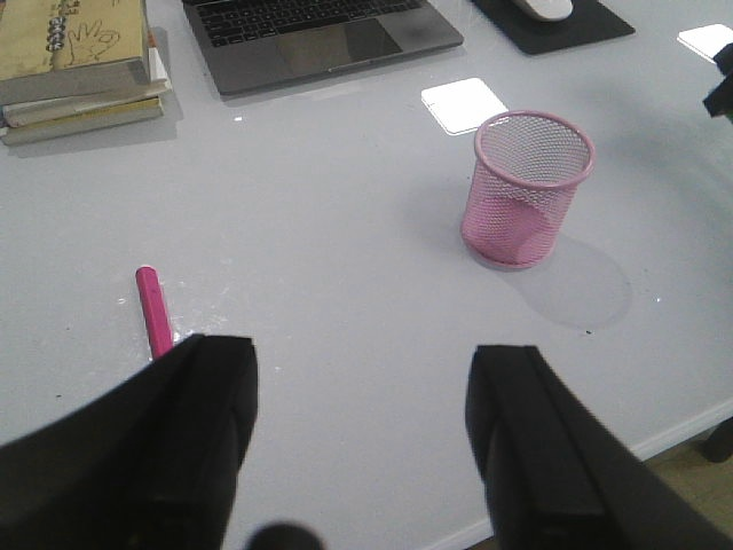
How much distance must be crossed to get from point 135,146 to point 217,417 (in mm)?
537

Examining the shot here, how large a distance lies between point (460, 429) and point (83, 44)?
505 millimetres

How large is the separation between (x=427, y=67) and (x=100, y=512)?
651 mm

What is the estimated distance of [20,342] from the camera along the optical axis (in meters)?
0.42

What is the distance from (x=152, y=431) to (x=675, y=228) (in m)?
0.52

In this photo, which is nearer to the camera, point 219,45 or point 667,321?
point 667,321

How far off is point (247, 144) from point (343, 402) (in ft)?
0.97

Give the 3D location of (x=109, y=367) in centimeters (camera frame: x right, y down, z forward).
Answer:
(-18.7, 8.5, 41.0)

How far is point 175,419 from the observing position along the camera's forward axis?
8.8 centimetres

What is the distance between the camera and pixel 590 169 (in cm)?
40.8

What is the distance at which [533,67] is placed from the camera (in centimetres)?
66.8

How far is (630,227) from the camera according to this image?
1.658 ft

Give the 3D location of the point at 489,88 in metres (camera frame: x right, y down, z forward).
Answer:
(0.139, -0.182, 0.639)

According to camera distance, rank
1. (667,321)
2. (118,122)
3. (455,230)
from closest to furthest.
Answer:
(667,321) < (455,230) < (118,122)

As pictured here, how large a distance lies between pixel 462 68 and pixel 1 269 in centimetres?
51.2

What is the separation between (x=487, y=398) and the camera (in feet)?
0.33

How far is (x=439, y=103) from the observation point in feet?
2.03

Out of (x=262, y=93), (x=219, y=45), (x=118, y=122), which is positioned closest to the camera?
(x=118, y=122)

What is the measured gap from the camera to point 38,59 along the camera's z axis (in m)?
0.55

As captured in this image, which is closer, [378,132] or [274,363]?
[274,363]

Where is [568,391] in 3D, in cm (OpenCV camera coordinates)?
(3.4, 2.4, 9.7)

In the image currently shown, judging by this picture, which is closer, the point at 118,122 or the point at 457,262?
the point at 457,262

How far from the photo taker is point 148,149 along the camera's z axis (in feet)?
1.85
